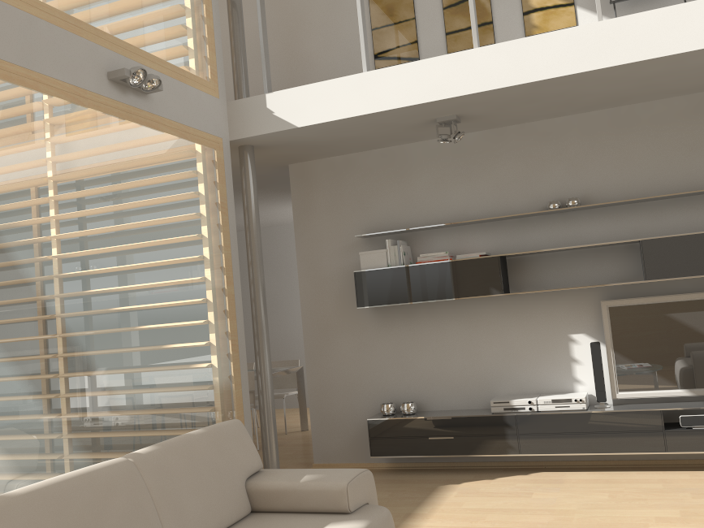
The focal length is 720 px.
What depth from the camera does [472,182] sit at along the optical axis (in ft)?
19.3

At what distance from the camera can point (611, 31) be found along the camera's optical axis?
4.46m

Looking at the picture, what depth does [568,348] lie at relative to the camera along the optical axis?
5.56m

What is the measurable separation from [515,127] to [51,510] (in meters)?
4.49

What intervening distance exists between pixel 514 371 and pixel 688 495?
158 centimetres

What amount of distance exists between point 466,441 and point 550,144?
2406 mm

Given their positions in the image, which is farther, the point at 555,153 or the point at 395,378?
the point at 395,378

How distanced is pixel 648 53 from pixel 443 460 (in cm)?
343

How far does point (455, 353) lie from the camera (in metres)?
5.88

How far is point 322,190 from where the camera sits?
20.9ft

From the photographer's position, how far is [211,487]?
3184 millimetres

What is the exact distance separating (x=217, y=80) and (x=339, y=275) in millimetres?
1946

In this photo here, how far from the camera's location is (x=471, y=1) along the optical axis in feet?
15.9

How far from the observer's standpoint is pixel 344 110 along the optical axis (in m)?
5.11

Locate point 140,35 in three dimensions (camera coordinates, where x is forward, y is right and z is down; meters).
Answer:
(4.55, -1.34, -1.45)

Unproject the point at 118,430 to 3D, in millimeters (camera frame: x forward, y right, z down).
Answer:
(3984, -1286, 913)

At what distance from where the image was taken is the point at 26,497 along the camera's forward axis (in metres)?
2.38

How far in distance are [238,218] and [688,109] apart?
5.94 m

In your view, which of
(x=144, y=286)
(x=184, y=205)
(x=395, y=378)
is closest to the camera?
(x=144, y=286)

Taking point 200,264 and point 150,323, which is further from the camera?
point 200,264

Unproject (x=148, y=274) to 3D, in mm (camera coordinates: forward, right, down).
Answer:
(4372, -1234, 61)

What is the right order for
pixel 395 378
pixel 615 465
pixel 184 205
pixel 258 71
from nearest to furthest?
pixel 184 205
pixel 615 465
pixel 395 378
pixel 258 71
